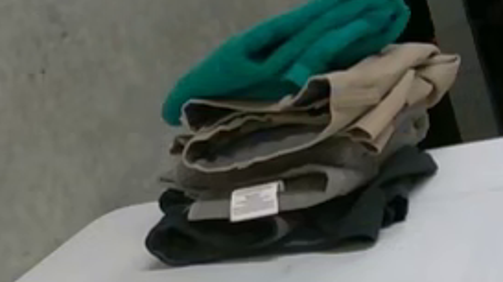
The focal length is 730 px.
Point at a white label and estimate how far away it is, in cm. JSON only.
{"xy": [253, 203], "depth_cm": 62.1}
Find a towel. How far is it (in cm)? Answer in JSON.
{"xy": [356, 19], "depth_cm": 61.9}
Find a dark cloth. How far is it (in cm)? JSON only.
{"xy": [343, 222], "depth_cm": 60.1}
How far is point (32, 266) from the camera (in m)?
0.886
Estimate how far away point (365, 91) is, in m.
0.587
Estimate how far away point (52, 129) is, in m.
0.951
